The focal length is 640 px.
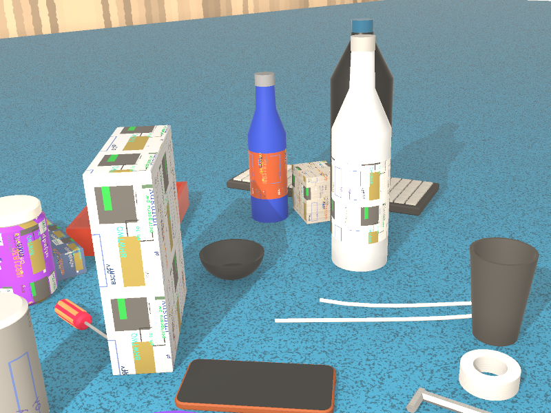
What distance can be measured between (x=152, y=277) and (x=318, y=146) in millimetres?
844

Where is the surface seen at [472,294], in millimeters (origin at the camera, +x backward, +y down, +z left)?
(-681, 95, -211)

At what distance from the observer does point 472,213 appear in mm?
1019

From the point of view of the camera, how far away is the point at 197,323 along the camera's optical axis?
0.741 metres

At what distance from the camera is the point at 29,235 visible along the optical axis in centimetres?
76.0

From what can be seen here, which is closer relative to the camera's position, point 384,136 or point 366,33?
point 384,136

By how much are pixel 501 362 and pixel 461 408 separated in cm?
7.6

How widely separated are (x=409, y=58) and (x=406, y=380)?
2.069 m

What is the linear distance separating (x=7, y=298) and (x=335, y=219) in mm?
429

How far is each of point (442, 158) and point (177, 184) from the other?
0.553m

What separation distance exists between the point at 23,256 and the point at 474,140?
100.7cm

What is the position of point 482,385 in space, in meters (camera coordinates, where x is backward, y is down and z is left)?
(-0.595, 0.167, -0.194)

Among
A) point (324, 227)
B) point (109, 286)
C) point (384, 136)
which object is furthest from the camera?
point (324, 227)

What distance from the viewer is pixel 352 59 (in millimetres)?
776

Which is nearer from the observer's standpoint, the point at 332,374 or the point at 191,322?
the point at 332,374

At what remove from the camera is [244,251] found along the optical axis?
0.877 metres

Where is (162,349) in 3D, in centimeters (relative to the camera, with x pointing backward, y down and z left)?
(-64.3, 14.4, 11.5)

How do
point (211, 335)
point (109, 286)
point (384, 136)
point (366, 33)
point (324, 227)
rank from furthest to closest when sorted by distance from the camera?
point (324, 227) → point (366, 33) → point (384, 136) → point (211, 335) → point (109, 286)

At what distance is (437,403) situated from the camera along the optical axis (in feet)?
1.932

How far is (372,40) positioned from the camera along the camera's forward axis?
76.3 centimetres

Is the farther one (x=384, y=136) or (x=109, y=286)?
(x=384, y=136)

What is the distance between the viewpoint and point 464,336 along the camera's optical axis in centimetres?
69.7

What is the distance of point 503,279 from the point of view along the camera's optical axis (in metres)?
0.640
